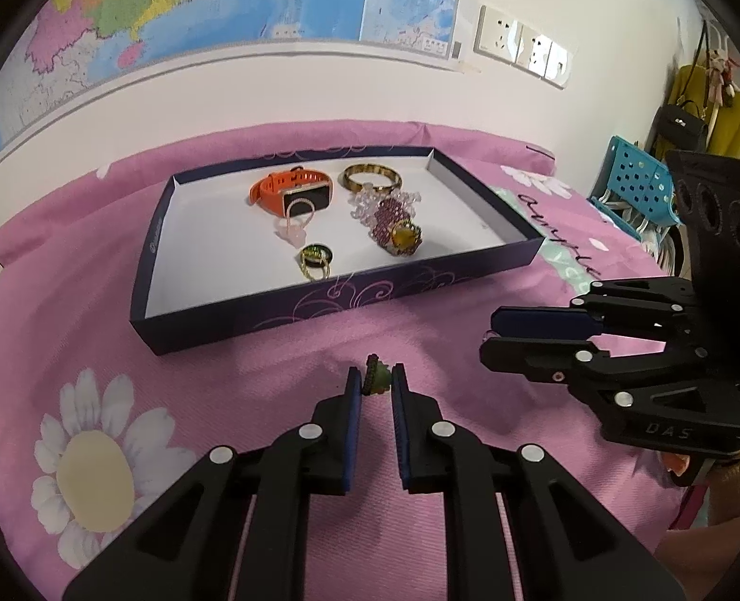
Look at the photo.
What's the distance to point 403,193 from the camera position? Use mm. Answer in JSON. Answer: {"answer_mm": 261}
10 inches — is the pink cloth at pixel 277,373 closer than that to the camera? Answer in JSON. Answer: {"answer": true}
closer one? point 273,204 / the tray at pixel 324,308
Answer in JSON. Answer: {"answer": "tray at pixel 324,308"}
